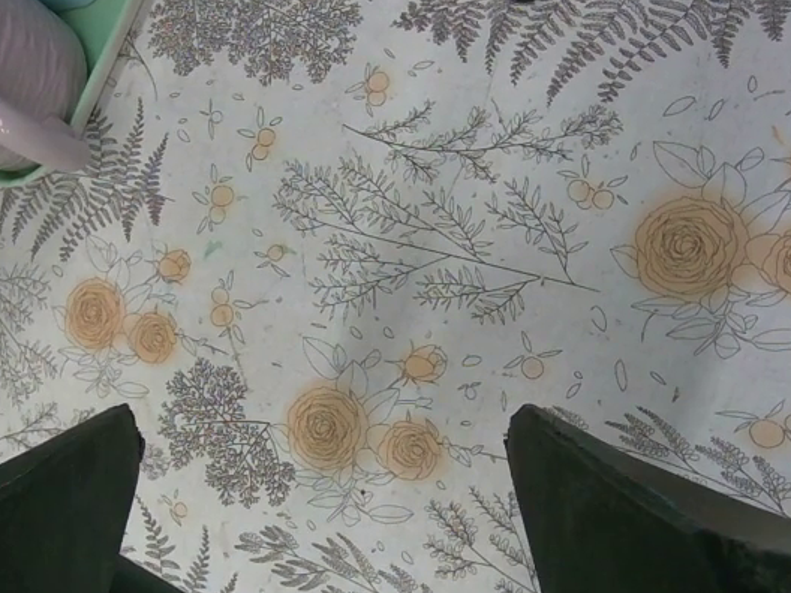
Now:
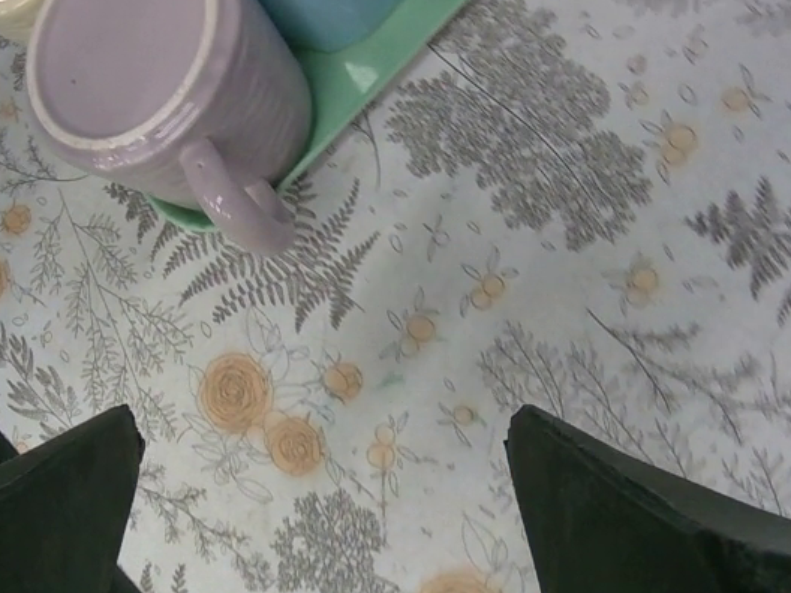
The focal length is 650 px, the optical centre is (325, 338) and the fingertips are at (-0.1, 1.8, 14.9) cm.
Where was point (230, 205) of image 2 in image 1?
[5, 121]
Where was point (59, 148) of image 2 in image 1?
out of view
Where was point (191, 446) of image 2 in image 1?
[72, 375]
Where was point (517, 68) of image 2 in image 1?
out of view
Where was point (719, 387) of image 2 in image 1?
[462, 143]
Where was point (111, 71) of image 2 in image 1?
out of view
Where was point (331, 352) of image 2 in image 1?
[159, 246]
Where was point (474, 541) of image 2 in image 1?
[316, 355]
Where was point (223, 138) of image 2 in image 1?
out of view
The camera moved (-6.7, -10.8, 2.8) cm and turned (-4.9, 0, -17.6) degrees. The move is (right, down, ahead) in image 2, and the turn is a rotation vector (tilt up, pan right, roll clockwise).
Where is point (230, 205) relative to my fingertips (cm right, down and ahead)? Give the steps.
In image 1: (5, 121)
Lens distortion: small
Without the rotation = (5, 121) rotated by (4.9, 0, 17.6) degrees = (85, -34)
Shift in y = -34 - 205 = -239 px
Pixels from centre = -34 - 338 = -372 px
Depth = (focal length * move down - pixels from centre * move ahead) / shift = (650 * (-10.8) - (-372) * 2.8) / (-239) = (-7020 - (-1041.6)) / (-239) = -5978.4 / (-239) = 25.0 cm
Right of the camera = (x - centre x) * depth / focal length = (230 - 325) * 25.0 / 650 = -3.7 cm
Down from the camera = (y - centre y) * depth / focal length = (205 - 338) * 25.0 / 650 = -5.1 cm
From the fingertips = (right, down, depth) - fingertips = (-3.7, -5.1, 25.0) - (-0.1, 1.8, 14.9) = (-3.6, -6.9, 10.1) cm
Would the fingertips close on that exact spot? no
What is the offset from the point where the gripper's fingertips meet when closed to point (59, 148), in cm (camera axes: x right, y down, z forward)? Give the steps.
In image 1: out of view, so can't triangulate
Depth by eye ≈ 25.2 cm
Right of the camera = (x - centre x) * depth / focal length = (59 - 325) * 25.2 / 650 = -10.3 cm
Down from the camera = (y - centre y) * depth / focal length = (148 - 338) * 25.2 / 650 = -7.4 cm
From the fingertips = (right, down, depth) - fingertips = (-10.3, -7.4, 25.2) - (-0.1, 1.8, 14.9) = (-10.2, -9.2, 10.3) cm
Would the fingertips close on that exact spot? no
